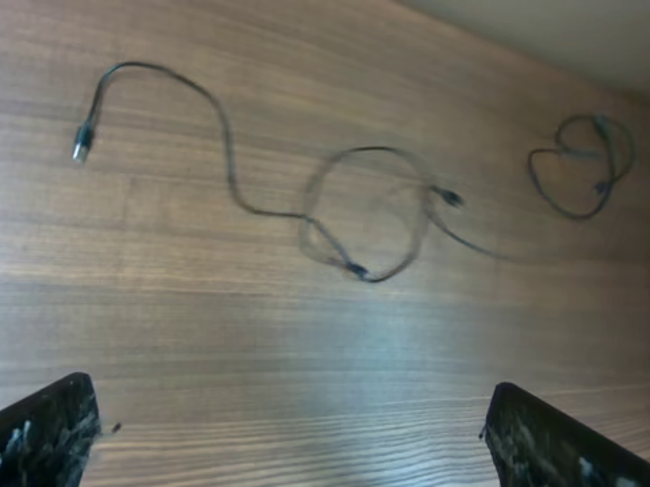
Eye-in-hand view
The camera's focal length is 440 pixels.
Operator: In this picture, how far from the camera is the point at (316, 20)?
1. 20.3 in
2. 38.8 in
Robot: 1
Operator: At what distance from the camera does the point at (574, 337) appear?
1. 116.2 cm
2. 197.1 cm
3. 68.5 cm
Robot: 3
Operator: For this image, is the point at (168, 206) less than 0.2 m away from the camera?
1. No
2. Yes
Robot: 1
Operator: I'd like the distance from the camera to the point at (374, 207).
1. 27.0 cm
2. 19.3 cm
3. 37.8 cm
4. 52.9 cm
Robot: 4
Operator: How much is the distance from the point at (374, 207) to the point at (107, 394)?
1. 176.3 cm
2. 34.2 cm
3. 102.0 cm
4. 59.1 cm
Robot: 2
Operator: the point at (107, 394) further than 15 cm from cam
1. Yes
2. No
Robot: 1
